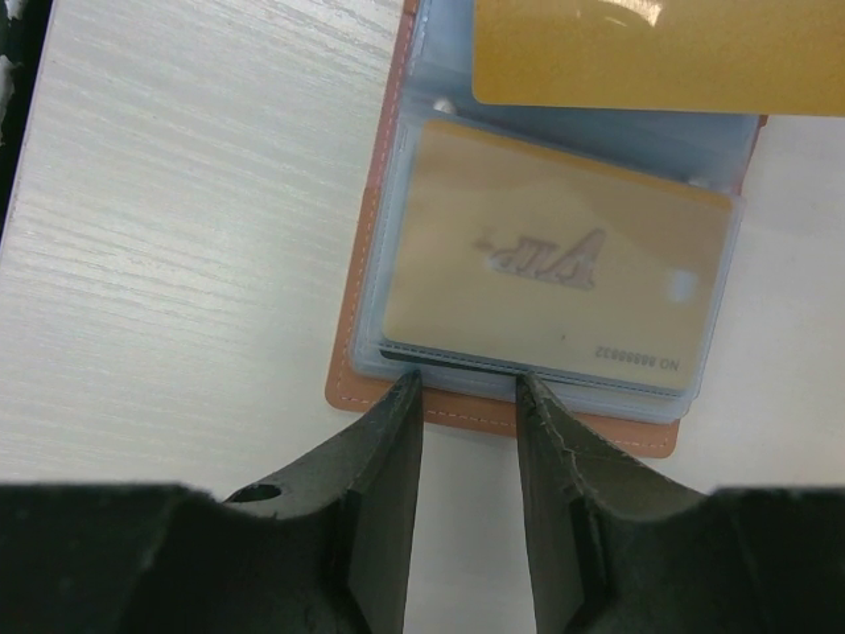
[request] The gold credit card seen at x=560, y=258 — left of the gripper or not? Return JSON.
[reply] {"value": false}
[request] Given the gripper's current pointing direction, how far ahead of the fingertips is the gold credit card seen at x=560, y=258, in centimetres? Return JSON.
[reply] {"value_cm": 2.2}
